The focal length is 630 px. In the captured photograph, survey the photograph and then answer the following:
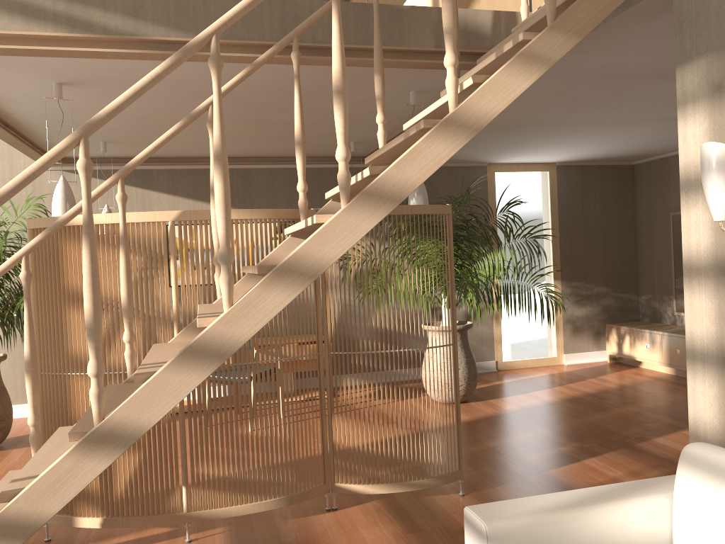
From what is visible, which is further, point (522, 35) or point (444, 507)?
point (444, 507)

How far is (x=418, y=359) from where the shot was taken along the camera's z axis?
7.05 m

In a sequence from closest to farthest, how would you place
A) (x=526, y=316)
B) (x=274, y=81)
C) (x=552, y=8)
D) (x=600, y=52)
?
(x=552, y=8), (x=600, y=52), (x=274, y=81), (x=526, y=316)

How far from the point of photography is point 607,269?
25.1ft

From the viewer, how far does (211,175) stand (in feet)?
9.78

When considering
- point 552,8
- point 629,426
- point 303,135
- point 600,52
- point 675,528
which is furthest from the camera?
point 629,426

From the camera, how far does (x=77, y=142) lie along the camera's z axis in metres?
1.98

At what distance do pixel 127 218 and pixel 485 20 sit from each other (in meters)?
2.17

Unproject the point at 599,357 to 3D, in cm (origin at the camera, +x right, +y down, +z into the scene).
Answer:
(287, 103, 760)

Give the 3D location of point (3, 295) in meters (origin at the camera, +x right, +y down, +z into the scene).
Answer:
(-2.95, 0.19, 5.16)

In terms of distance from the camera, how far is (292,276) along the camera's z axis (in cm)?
213

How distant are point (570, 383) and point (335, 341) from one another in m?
2.47

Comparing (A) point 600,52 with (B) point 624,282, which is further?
(B) point 624,282

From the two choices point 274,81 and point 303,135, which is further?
point 274,81

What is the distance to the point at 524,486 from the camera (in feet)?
11.9

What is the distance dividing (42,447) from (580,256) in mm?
6431

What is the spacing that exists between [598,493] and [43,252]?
2.72 metres

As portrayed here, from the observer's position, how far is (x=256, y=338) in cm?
320

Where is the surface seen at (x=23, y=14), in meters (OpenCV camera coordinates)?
(-1.56, -1.18, 2.89)

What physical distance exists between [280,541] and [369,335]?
3.65ft

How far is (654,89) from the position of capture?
13.7ft

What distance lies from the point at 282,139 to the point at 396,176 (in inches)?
143

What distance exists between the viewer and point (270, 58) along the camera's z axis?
305 centimetres
